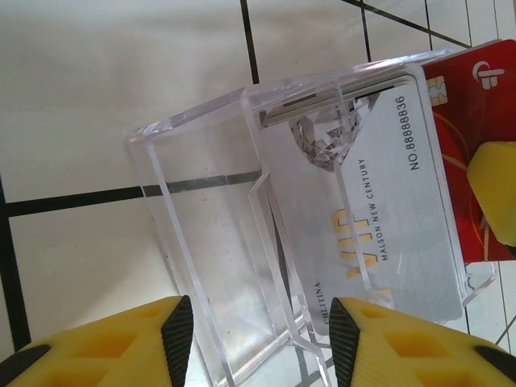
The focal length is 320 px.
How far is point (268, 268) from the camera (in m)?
0.143
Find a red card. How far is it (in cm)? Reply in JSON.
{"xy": [472, 105], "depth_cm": 11.5}
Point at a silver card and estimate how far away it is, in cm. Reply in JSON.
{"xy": [379, 201], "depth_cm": 10.7}
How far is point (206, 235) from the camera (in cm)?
12.5
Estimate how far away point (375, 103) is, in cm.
10.0
